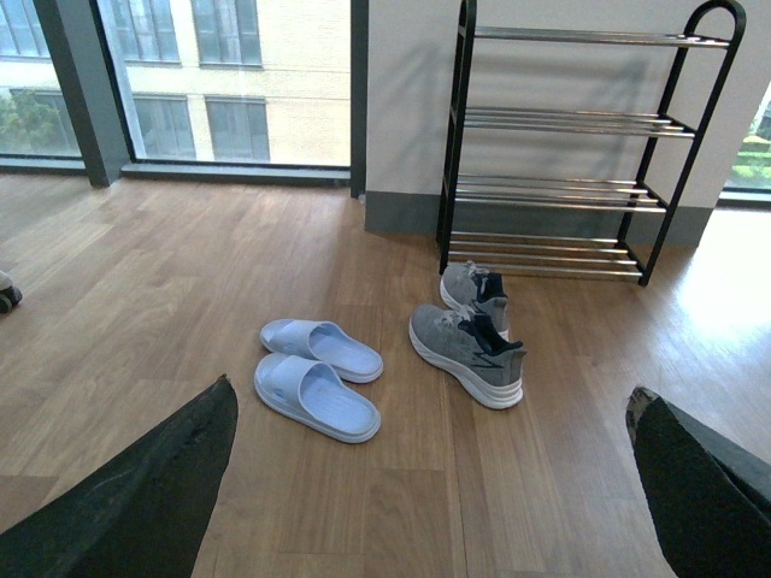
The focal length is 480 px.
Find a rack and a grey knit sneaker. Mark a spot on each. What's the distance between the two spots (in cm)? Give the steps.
Rack: pixel (486, 249), depth ≈ 129.4 cm
Grey knit sneaker: pixel (461, 343), depth ≈ 83.8 cm
Offset across the image ≈ 24.9 cm
Depth offset = 129.4 − 83.8 = 45.6 cm
Straight-line distance = √(offset across the image² + depth offset²) = √(24.9² + 45.6²) = 52.0 cm
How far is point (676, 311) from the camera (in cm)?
103.5
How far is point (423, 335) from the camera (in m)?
0.878
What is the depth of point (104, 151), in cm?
173.0
